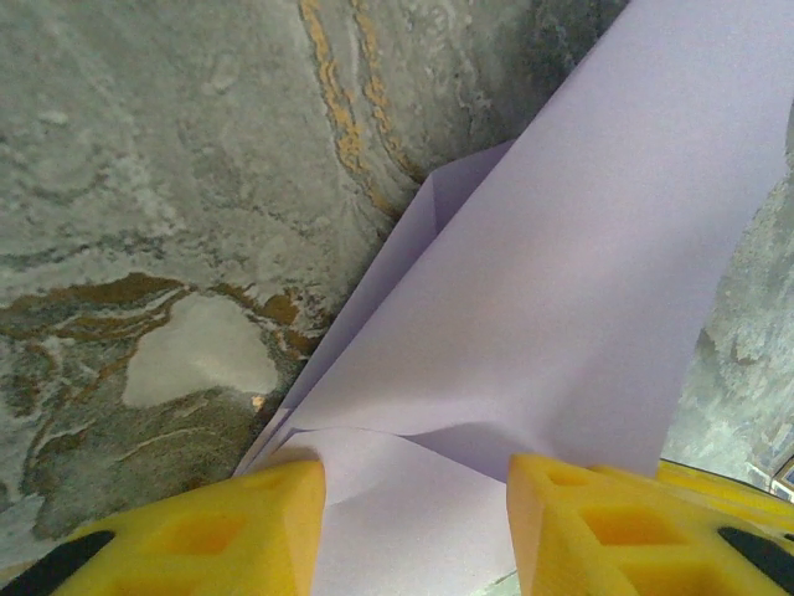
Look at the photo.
Along the gripper's pointing direction, the paper at x=557, y=286 lies ahead of the fingertips by 1.8cm.
The side of the gripper that the paper at x=557, y=286 is on is the right.
The up/down offset of the paper at x=557, y=286 from the tool axis, in the tool frame, is 3.3cm up.
